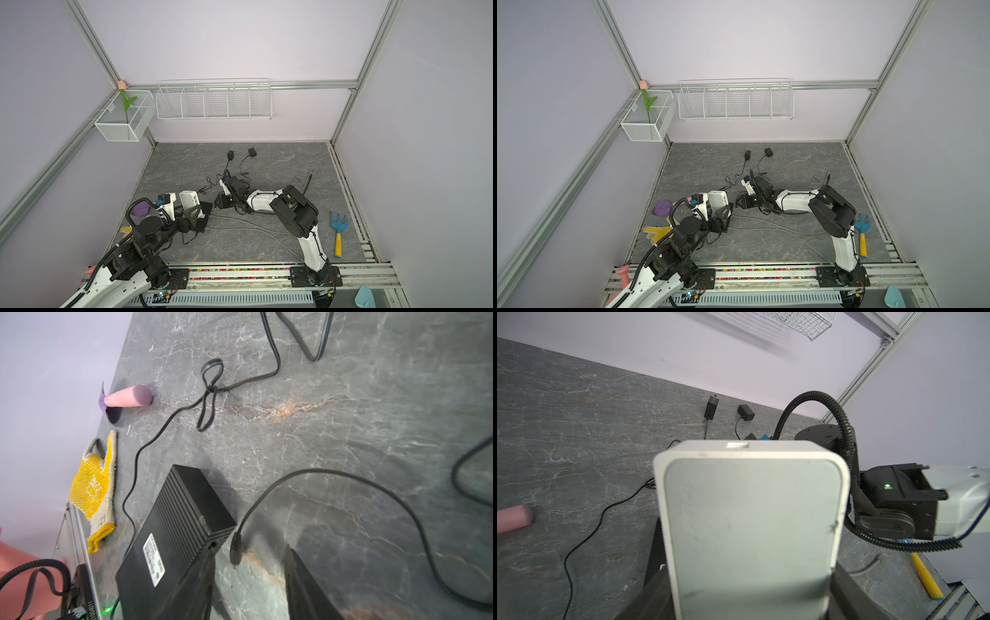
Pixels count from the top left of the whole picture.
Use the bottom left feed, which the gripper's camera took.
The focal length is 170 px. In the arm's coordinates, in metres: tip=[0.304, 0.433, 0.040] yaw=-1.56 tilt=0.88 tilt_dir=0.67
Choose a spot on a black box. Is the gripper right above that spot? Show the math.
Black box: pixel (181, 525)
Going straight down, the gripper lands at: (270, 547)
Offset right in the picture ~ -0.060 m
Offset up in the picture ~ 0.012 m
Picture right, in the arm's axes = (cos(yaw), sin(yaw)) = (cos(-1.56), sin(-1.56)) = (0.011, -1.000)
Picture up, in the arm's axes = (-sin(yaw), cos(yaw)) = (1.000, 0.011)
Move = offset right * picture right + offset up * picture up = -0.060 * (0.011, -1.000) + 0.012 * (1.000, 0.011) = (0.011, 0.060) m
Goal = tip + move = (0.304, 0.433) + (0.011, 0.060) = (0.315, 0.493) m
Distance to move = sqrt(0.011**2 + 0.060**2) = 0.061 m
Lined up (within 0.02 m)? 0.061 >= 0.02, so no
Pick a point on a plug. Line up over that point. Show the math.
Plug: pixel (237, 549)
Going straight down, the gripper lands at: (270, 547)
Offset right in the picture ~ -0.027 m
Offset up in the picture ~ -0.005 m
Picture right, in the arm's axes = (cos(yaw), sin(yaw)) = (cos(-1.56), sin(-1.56)) = (0.011, -1.000)
Picture up, in the arm's axes = (-sin(yaw), cos(yaw)) = (1.000, 0.011)
Move = offset right * picture right + offset up * picture up = -0.027 * (0.011, -1.000) + (-0.005) * (1.000, 0.011) = (-0.005, 0.027) m
Goal = tip + move = (0.304, 0.433) + (-0.005, 0.027) = (0.299, 0.460) m
Distance to move = sqrt((-0.005)**2 + 0.027**2) = 0.027 m
Lined up to begin with (within 0.02 m)? 0.027 >= 0.02, so no
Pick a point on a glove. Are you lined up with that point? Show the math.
Glove: pixel (93, 487)
Going straight down, the gripper lands at: (270, 547)
Offset right in the picture ~ -0.352 m
Offset up in the picture ~ 0.046 m
Picture right, in the arm's axes = (cos(yaw), sin(yaw)) = (cos(-1.56), sin(-1.56)) = (0.011, -1.000)
Picture up, in the arm's axes = (-sin(yaw), cos(yaw)) = (1.000, 0.011)
Move = offset right * picture right + offset up * picture up = -0.352 * (0.011, -1.000) + 0.046 * (1.000, 0.011) = (0.042, 0.353) m
Goal = tip + move = (0.304, 0.433) + (0.042, 0.353) = (0.346, 0.786) m
Distance to move = sqrt(0.042**2 + 0.353**2) = 0.355 m
Lined up (within 0.02 m)? 0.355 >= 0.02, so no
